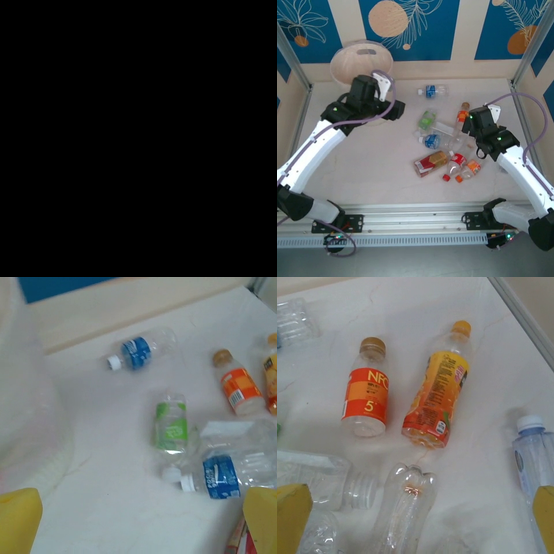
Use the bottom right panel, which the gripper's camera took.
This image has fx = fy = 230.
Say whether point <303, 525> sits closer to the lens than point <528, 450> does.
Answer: Yes.
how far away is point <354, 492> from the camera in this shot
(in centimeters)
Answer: 24.4
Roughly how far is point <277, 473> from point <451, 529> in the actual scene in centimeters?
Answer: 21.5
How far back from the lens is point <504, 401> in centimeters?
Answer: 34.9
